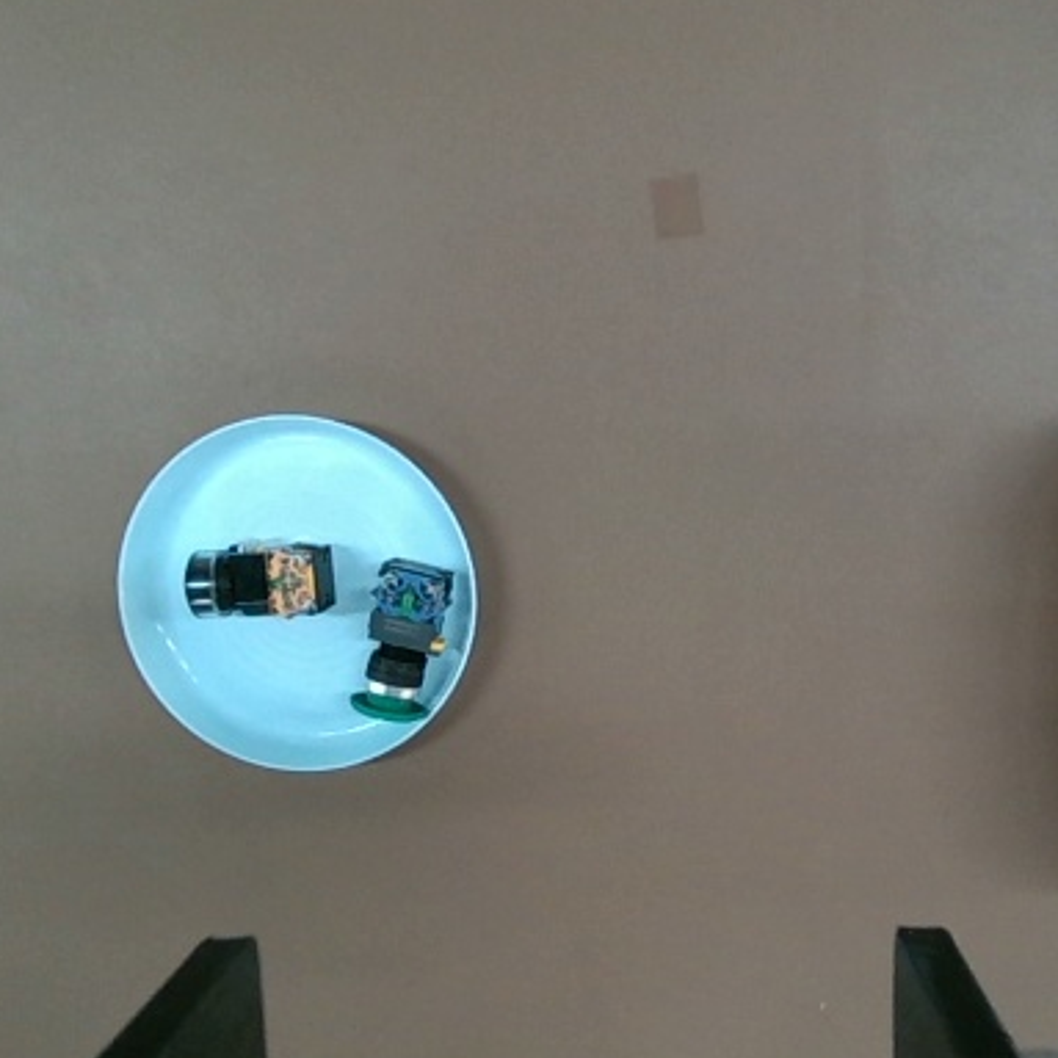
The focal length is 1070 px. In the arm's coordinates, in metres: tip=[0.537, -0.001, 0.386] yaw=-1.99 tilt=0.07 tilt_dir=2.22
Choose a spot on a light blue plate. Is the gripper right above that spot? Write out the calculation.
Light blue plate: pixel (261, 686)
Spot straight below the gripper: (658, 555)
Offset right in the picture ~ -0.212 m
Offset up in the picture ~ -0.066 m
Picture right, in the arm's axes = (cos(yaw), sin(yaw)) = (cos(-1.99), sin(-1.99)) = (-0.407, -0.913)
Picture up, in the arm's axes = (-sin(yaw), cos(yaw)) = (0.913, -0.407)
Move = offset right * picture right + offset up * picture up = -0.212 * (-0.407, -0.913) + (-0.066) * (0.913, -0.407) = (0.026, 0.220) m
Target = tip + move = (0.537, -0.001) + (0.026, 0.220) = (0.563, 0.219) m
Distance to move = sqrt(0.026**2 + 0.220**2) = 0.222 m
Lined up (within 0.02 m)? 0.222 >= 0.02, so no
